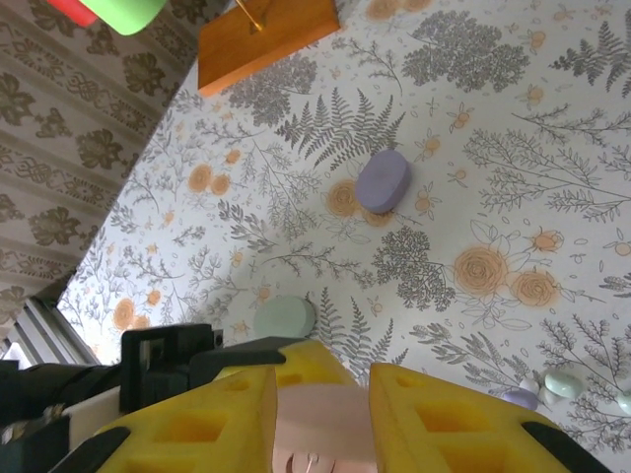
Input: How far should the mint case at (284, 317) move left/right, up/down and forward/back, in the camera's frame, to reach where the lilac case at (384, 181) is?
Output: right: 3.6 in, up: 4.9 in, back: 0.2 in
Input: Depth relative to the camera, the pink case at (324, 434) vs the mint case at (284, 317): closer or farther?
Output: closer
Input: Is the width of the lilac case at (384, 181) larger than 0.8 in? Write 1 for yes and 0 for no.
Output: 1
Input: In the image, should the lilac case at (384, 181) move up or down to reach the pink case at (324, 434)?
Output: down
